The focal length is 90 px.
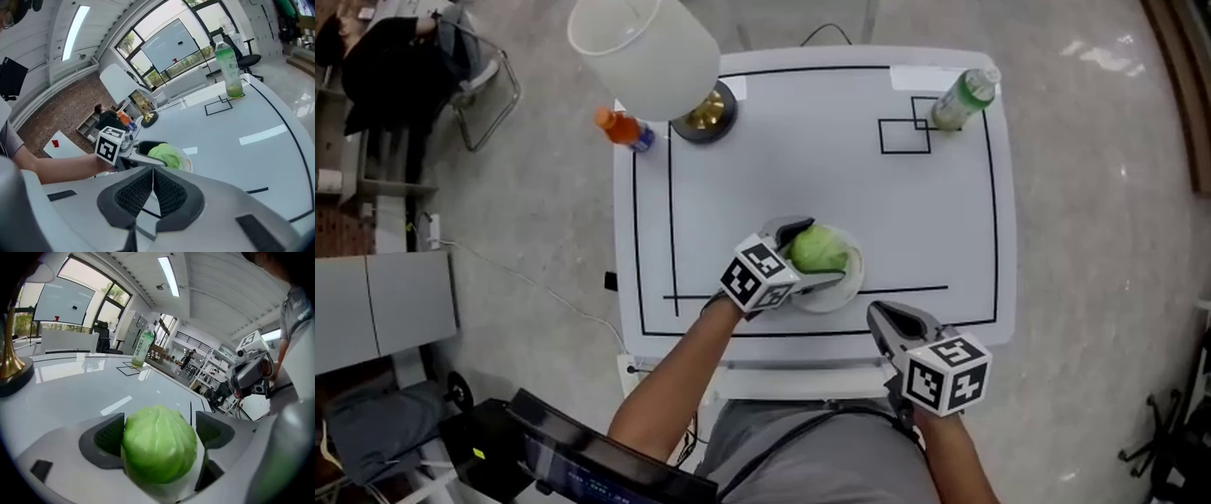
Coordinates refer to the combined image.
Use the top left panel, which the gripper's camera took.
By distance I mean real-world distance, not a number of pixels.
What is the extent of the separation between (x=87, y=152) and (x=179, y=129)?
102.55 inches

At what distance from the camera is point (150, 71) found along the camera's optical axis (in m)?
2.64

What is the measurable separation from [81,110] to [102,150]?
9.099ft

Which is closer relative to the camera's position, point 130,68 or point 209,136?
point 209,136

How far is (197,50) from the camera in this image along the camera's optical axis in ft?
4.83

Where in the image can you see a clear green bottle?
(229, 70)

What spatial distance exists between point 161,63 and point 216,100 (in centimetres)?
214.0

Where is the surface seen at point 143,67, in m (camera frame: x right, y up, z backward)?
(-0.440, 2.011, -2.591)

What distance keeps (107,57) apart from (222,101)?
3567 mm

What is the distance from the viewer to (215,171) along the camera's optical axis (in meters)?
0.16

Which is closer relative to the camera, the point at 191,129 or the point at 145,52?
the point at 191,129

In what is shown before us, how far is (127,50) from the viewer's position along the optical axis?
7.194ft

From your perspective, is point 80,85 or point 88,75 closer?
point 80,85

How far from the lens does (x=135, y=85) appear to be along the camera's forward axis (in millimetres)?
375

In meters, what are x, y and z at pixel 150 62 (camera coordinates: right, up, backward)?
(-0.212, 2.078, -2.450)

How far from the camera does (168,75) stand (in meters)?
2.56

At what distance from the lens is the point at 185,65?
225.1 cm

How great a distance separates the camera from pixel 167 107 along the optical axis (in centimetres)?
51.2
